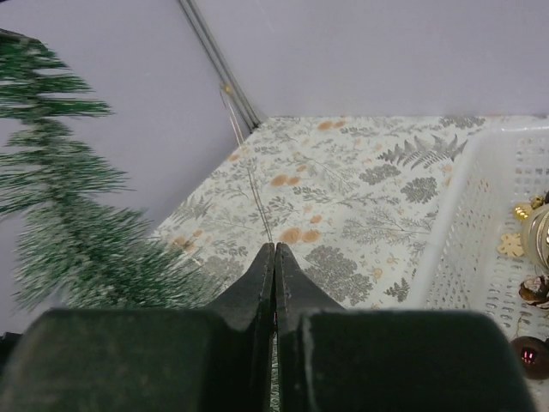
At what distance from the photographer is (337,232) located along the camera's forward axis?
55.7 cm

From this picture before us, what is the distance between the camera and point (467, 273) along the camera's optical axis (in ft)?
1.227

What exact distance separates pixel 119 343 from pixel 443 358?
31 millimetres

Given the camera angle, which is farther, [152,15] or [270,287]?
[152,15]

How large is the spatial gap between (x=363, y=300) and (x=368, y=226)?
13.4 cm

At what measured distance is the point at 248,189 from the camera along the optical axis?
771 mm

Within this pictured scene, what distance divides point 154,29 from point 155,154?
30.3 cm

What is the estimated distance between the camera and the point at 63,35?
68.7cm

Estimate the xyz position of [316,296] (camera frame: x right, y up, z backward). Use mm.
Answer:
(10, -22, -87)

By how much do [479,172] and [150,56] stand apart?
765 mm

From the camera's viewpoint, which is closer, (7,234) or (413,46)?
(413,46)

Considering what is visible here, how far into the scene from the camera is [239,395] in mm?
53

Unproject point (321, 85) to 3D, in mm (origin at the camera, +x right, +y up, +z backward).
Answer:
(102, 294, -793)

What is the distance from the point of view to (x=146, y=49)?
80.5 cm

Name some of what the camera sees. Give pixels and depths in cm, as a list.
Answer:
- tree [69,189]: 20.9 cm

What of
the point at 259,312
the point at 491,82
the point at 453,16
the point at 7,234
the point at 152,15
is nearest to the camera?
the point at 259,312

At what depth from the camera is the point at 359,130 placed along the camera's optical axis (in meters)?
0.751

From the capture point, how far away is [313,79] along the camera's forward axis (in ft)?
2.604
